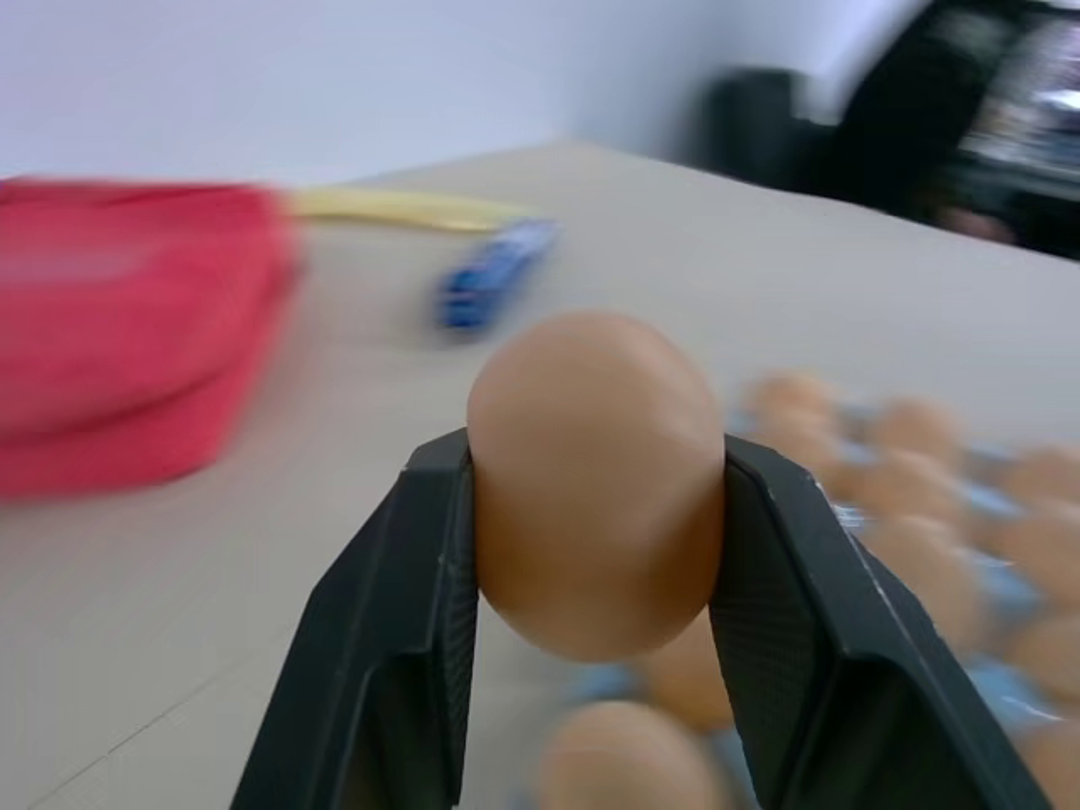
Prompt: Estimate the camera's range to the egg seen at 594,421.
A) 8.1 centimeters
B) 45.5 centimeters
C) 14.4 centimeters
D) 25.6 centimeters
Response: A)

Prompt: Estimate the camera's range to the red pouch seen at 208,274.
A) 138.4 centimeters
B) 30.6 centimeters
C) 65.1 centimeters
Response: B)

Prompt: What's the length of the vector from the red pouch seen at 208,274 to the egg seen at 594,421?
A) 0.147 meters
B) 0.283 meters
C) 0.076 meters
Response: B)

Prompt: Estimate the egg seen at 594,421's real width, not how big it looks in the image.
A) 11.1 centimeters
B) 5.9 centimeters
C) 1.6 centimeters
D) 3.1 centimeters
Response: D)

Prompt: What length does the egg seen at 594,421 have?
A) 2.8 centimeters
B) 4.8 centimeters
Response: B)

